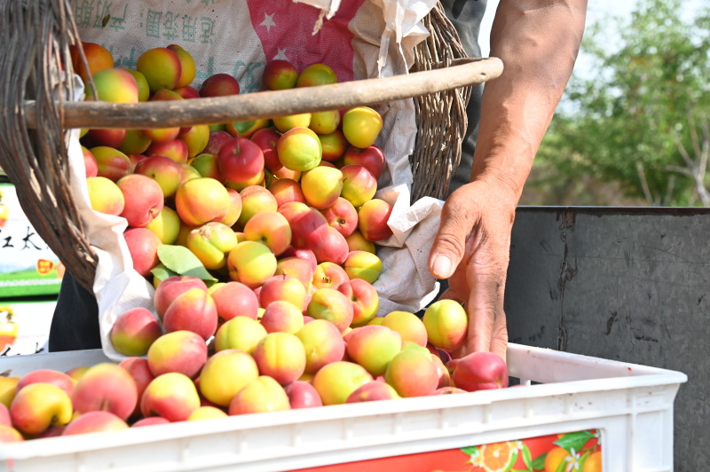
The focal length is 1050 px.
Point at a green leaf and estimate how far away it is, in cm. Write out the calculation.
Location: (183, 262)
Opposite edges: (158, 247), (216, 279)
Apparent size = √((216 - 158)² + (279 - 247)²) = 66 px
Real size ≈ 6.9 cm
Depth = focal length × real size / apparent size = 1050 × 6.9 / 66 = 109.8 cm
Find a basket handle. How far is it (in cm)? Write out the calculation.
Location: (274, 100)
Opposite edges: (29, 125), (501, 72)
Apparent size = √((501 - 29)² + (125 - 72)²) = 475 px
Real size ≈ 42.1 cm
Depth = focal length × real size / apparent size = 1050 × 42.1 / 475 = 93.1 cm
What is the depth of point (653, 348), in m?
1.29
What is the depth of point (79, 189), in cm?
103.0
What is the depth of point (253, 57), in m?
1.32
